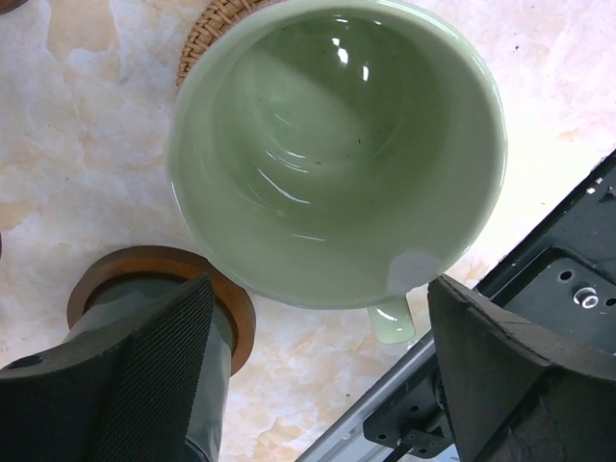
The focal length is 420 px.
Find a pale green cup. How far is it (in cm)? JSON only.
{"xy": [338, 161], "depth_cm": 18.8}
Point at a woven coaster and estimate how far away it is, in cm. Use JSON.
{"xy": [221, 18], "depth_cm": 16.7}
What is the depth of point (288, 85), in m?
0.173
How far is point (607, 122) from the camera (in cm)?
19.9
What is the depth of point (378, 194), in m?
0.170
